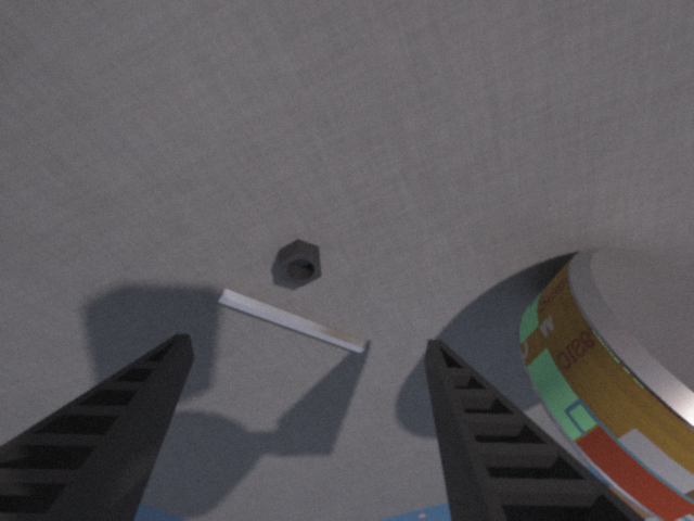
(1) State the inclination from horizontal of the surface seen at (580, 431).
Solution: Approx. 66°.
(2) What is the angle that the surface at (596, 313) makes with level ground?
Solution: Approx. 87°.
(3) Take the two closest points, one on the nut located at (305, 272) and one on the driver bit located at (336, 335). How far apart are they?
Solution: Approx. 0.6 inches.
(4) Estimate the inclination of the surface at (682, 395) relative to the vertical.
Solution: Approx. 18°.
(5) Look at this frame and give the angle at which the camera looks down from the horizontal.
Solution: Approx. 48°.
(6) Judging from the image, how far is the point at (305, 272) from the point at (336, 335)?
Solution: Approx. 1.4 inches.
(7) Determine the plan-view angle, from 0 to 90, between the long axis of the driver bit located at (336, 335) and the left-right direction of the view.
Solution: Approx. 36°.
